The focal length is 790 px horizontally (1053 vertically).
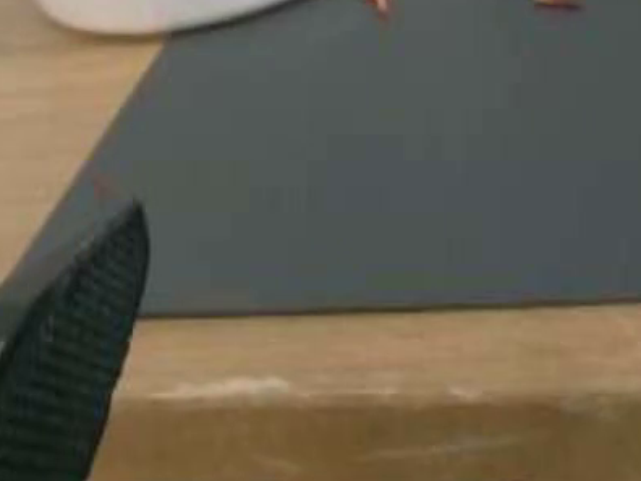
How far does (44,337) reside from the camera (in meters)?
0.095

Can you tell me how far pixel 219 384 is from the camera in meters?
0.211

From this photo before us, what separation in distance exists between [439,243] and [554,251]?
33 mm

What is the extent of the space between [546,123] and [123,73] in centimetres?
18.4

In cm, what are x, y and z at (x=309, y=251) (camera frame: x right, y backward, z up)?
(-0.2, -23.5, -0.2)

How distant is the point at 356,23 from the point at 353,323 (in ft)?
0.495

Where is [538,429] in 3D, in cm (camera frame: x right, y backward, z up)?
(5.3, -19.1, -3.4)

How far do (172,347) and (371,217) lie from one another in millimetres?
64

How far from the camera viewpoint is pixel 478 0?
0.333 m

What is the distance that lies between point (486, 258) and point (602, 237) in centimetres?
3.3

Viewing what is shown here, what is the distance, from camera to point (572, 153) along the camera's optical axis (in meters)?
0.246

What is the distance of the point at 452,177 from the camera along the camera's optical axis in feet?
0.811

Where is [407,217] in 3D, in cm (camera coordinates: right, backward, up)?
(2.7, -23.7, 0.5)

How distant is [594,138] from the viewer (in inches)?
9.75

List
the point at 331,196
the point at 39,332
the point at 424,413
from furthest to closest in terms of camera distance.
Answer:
1. the point at 331,196
2. the point at 424,413
3. the point at 39,332

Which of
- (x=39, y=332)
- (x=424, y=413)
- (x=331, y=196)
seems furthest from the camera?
(x=331, y=196)

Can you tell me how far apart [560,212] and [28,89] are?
235mm

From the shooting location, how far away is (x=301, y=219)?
0.809ft

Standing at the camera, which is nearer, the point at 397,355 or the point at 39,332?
the point at 39,332

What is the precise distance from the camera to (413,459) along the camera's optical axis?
203 mm

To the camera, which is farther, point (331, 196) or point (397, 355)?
point (331, 196)

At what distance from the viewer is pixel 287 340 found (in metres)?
0.215
